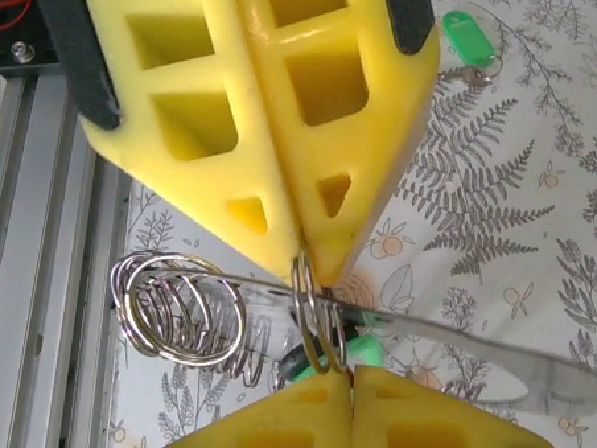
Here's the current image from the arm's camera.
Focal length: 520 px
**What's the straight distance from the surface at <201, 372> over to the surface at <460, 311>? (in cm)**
The straight-line distance between the surface at <201, 372> and the surface at <460, 311> is 13.3 cm.

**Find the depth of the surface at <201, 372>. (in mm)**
Looking through the camera, the surface at <201, 372> is about 263 mm away.

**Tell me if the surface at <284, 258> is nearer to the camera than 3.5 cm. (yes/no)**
no

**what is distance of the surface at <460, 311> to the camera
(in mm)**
The distance between the lens and the surface at <460, 311> is 260 mm.

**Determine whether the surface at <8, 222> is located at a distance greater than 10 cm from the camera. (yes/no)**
yes

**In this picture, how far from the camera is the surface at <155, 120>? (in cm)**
Relative to the camera, the surface at <155, 120> sits at a depth of 7.2 cm.

